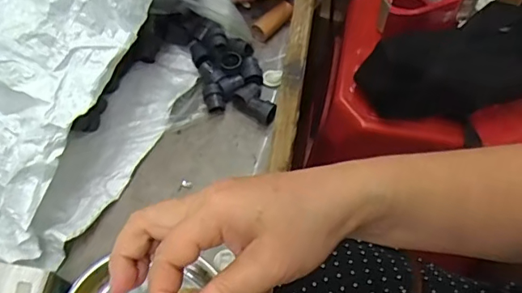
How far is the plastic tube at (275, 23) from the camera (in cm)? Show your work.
Opposite edges: (254, 36), (293, 4)
Actual span: about 5.3 cm
Span in pixels = sqrt((293 - 254)^2 + (36 - 4)^2) = 50 px
Focal length: about 510 px
Distance = focal length * actual span / span in pixels = 510 * 5.3 / 50 = 54.1 cm
